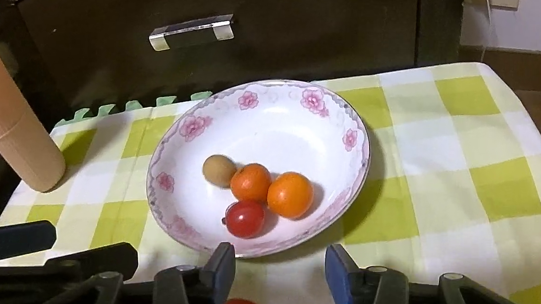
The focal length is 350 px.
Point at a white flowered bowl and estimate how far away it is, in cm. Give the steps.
Pixel: (336, 122)
Edge pixels: (149, 204), (366, 134)
Span in pixels = sqrt((366 - 149)**2 + (204 - 134)**2) = 228 px
True span ~ 17.8 cm
Distance from the camera = focal length * true span / span in pixels = 350 * 17.8 / 228 = 27.3 cm
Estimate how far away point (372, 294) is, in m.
0.096
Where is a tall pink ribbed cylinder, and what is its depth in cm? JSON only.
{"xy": [5, 114], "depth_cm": 25.7}
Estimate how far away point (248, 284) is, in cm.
24.0
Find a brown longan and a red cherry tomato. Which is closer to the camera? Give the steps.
Brown longan: pixel (219, 169), depth ~ 27.6 cm
Red cherry tomato: pixel (245, 217), depth ~ 24.4 cm
Comparison: 24.4 < 27.6
Closer to the camera: red cherry tomato
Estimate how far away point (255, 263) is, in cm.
24.9
